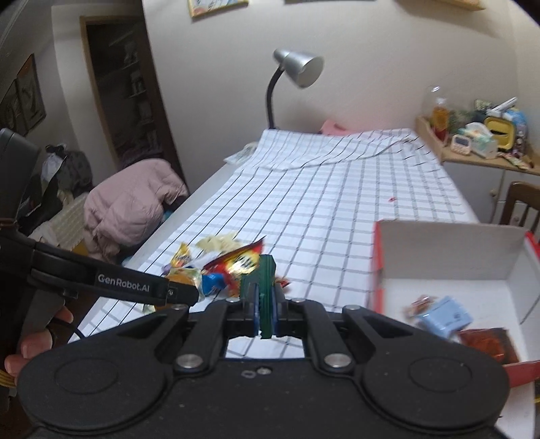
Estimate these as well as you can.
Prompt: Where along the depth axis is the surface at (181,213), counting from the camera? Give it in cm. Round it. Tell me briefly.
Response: 67 cm.

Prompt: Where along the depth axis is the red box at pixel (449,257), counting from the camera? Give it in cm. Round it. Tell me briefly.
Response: 31 cm.

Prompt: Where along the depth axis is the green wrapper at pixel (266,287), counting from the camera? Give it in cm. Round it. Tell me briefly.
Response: 12 cm.

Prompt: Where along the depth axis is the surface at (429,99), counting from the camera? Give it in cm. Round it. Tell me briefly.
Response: 74 cm.

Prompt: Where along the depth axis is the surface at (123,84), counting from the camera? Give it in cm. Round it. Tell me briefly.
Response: 259 cm.

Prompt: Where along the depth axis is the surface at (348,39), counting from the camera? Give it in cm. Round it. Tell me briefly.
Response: 79 cm.

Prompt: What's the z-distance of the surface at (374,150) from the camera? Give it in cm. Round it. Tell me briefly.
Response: Approximately 80 cm.

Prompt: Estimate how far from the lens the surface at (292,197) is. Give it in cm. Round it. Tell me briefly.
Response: It's 64 cm away.

